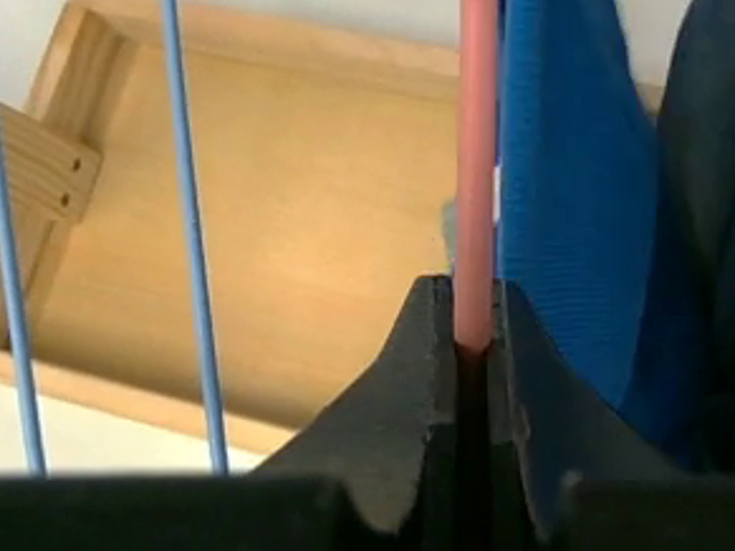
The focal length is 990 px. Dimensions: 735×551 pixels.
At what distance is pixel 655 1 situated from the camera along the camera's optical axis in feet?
1.90

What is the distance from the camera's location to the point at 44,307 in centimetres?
62.2

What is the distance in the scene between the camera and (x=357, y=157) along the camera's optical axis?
596mm

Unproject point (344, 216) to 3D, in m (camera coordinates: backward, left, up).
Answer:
(-0.591, 0.012, 0.036)

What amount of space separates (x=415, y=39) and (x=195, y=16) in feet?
0.44

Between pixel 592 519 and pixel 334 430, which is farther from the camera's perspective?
pixel 334 430

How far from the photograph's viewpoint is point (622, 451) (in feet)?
0.27

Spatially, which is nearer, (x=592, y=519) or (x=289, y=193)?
(x=592, y=519)

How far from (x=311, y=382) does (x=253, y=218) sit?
0.10 metres

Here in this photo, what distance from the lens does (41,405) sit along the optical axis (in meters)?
0.61

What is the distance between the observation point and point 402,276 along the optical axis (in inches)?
22.57

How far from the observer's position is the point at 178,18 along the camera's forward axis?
0.60m

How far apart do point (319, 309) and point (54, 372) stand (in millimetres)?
145

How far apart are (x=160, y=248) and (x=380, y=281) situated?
5.39 inches

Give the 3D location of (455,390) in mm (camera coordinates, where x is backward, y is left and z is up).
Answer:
(-101, -9, -11)

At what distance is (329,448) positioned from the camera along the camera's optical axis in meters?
0.09
